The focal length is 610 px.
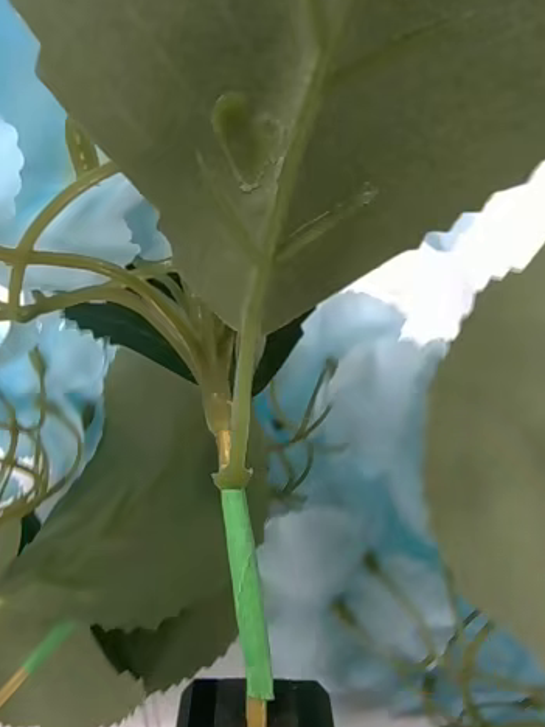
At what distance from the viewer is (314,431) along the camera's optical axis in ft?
0.818

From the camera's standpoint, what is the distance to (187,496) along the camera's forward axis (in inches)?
8.51

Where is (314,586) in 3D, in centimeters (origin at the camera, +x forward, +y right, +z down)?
(23.0, 1.6, 8.6)

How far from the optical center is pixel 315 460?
0.808 ft

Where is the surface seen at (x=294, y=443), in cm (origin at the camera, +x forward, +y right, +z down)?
(24.8, 0.9, 3.3)

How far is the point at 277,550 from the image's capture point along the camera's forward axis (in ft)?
0.775

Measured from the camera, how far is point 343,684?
0.705ft

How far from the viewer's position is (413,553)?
0.227m

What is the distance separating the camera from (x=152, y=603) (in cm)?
21.8

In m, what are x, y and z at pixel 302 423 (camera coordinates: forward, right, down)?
(0.251, 0.012, 0.025)

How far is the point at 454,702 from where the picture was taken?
0.676 feet

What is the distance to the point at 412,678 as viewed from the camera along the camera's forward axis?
0.211 meters
